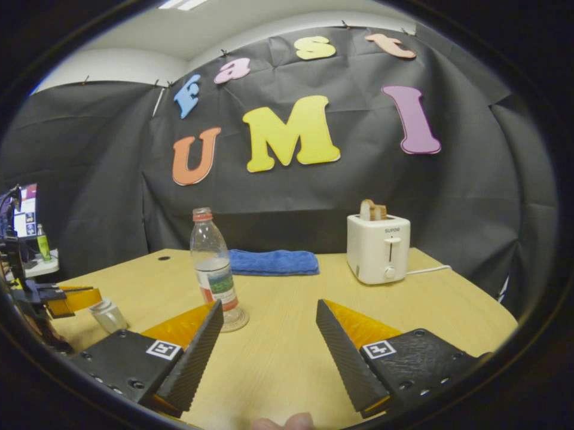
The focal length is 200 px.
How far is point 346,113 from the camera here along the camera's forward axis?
561 millimetres

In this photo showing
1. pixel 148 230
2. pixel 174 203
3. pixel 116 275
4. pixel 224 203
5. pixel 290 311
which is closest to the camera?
pixel 290 311

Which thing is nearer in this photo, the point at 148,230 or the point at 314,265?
the point at 314,265

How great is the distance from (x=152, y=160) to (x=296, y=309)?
4.233ft

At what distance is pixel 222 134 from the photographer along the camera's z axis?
0.795 metres

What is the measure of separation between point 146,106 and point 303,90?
4.394 ft

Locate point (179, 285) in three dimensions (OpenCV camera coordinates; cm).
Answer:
(-29.4, 22.2, 43.4)

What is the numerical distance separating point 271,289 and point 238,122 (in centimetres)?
77.9

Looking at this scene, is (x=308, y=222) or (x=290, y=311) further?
(x=308, y=222)

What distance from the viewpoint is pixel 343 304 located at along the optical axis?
12.79 inches

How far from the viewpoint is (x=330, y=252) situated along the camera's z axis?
0.664m

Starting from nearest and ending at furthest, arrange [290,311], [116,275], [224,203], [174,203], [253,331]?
[253,331] → [290,311] → [116,275] → [224,203] → [174,203]

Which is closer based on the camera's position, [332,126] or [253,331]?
[253,331]

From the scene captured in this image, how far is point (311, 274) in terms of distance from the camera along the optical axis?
500mm

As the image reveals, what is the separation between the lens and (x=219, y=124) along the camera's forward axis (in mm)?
809

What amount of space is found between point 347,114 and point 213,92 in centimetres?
80.1

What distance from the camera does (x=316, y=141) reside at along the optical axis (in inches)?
24.21

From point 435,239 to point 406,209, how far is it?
0.157 metres

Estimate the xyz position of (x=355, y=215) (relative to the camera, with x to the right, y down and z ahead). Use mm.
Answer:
(209, 2, 559)

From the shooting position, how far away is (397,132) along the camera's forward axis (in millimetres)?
471

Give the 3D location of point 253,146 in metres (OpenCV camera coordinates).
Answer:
(-0.129, -0.314, 0.721)

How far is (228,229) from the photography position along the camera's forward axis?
76.4 centimetres

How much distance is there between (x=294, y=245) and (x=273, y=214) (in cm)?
15.0
